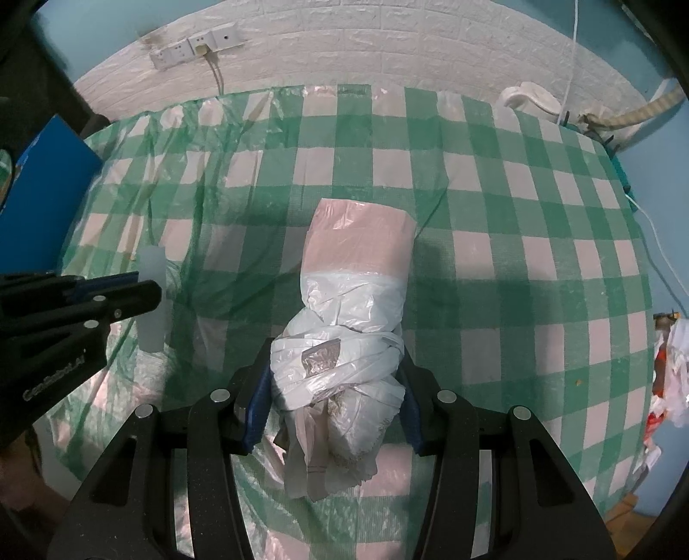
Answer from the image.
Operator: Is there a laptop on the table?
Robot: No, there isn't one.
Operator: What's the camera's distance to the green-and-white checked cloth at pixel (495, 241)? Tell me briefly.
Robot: Roughly 165 mm from the viewpoint.
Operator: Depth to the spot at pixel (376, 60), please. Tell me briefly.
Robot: Estimated at 533 mm.
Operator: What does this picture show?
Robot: A black gripper holds a crumpled, plastic-wrapped bundle over a table with a checked cover, while another gripper reaches in from the left.
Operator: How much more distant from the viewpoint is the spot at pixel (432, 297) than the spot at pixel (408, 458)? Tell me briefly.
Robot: About 34 mm.
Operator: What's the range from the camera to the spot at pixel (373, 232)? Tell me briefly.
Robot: About 104 mm from the camera.
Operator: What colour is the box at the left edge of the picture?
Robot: The box is blue.
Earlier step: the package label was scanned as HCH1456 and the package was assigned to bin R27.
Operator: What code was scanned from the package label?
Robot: HCH1456
